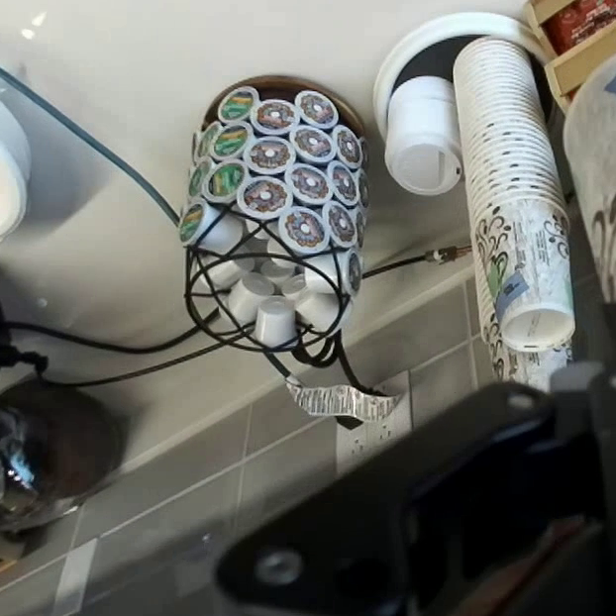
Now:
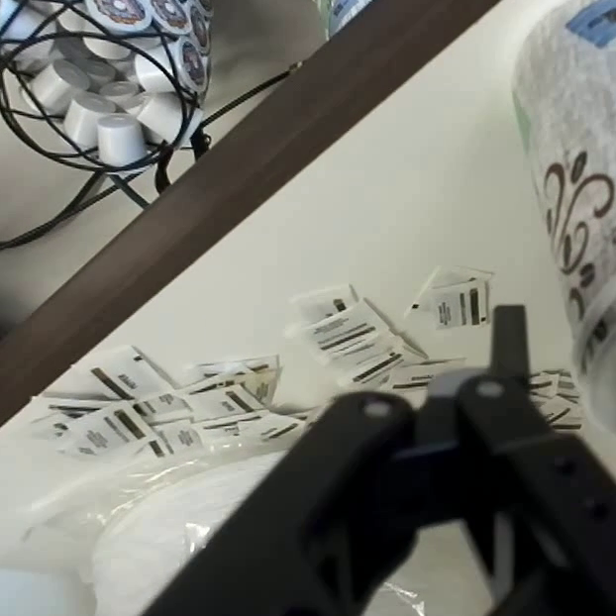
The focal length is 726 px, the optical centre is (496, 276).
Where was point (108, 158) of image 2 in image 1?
[262, 336]
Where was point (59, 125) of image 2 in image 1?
[224, 299]
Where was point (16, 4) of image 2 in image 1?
[217, 213]
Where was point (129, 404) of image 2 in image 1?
out of view
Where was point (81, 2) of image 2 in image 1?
[274, 223]
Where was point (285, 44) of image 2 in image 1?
[422, 225]
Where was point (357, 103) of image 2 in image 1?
hidden
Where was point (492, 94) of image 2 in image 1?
out of view
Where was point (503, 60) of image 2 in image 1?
out of view
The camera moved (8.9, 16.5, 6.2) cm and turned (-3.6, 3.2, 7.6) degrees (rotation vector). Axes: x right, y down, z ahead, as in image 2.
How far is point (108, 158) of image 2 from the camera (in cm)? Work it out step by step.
In image 1: (262, 336)
Lens distortion: small
With the camera's turn undone = (262, 336) rotated by (3.6, -3.2, -7.6) degrees = (225, 325)
Parallax in y = 325 − 158 = 167 px
Pixels from centre = 325 − 276 = 49 px
Depth = (focal length × move down − pixels from centre × move ahead) / parallax = (726 × 16.5 − 49 × 6.2) / 167 = (11979 − 303.8) / 167 = 11675.2 / 167 = 69.9 cm
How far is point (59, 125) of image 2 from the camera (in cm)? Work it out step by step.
In image 1: (224, 299)
Lens distortion: small
With the camera's turn undone = (224, 299) rotated by (3.6, -3.2, -7.6) degrees = (180, 293)
Parallax in y = 293 − 125 = 168 px
Pixels from centre = 293 − 276 = 17 px
Depth = (focal length × move down − pixels from centre × move ahead) / parallax = (726 × 16.5 − 17 × 6.2) / 168 = (11979 − 105.4) / 168 = 11873.6 / 168 = 70.7 cm
